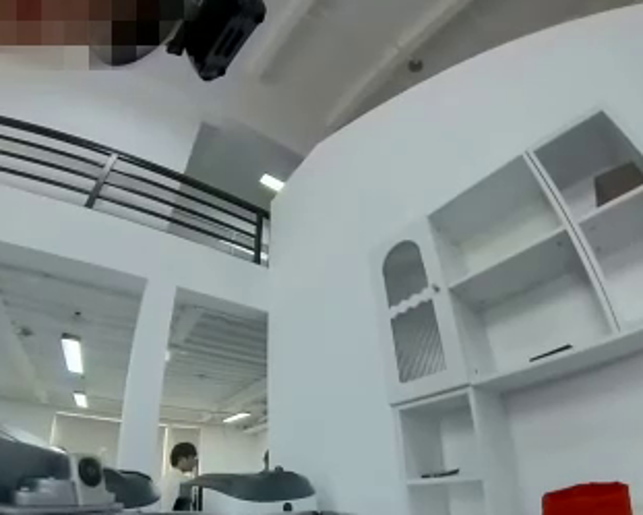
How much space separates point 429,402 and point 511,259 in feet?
1.568

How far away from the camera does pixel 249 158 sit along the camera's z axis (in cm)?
371.1

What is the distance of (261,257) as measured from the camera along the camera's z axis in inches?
119.51

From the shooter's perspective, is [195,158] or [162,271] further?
[195,158]

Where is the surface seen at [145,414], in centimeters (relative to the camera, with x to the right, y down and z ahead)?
(-103.9, 85.3, 150.7)

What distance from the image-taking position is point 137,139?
303.0 cm

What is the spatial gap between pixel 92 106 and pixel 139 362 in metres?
2.957

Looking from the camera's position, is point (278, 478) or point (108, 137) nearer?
point (278, 478)

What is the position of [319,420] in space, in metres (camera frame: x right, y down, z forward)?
(-0.014, 0.868, 1.513)

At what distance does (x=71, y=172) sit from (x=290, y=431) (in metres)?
2.753

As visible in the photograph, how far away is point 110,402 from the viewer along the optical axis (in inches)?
169.62

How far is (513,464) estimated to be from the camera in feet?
2.275

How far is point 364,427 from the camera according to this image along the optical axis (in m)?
1.253

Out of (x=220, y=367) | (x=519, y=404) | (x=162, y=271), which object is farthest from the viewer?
(x=220, y=367)

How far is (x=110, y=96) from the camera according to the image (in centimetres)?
316.4

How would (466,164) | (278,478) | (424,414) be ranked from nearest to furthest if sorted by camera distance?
1. (424,414)
2. (278,478)
3. (466,164)

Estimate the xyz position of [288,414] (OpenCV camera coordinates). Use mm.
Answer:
(-214, 964, 1758)

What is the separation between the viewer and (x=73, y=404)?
4.362 meters

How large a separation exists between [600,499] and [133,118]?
4245mm

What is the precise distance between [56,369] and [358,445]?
4634mm

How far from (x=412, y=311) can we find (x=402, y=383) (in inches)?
9.53

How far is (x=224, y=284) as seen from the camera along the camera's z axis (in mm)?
2404

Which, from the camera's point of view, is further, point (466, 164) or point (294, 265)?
point (294, 265)
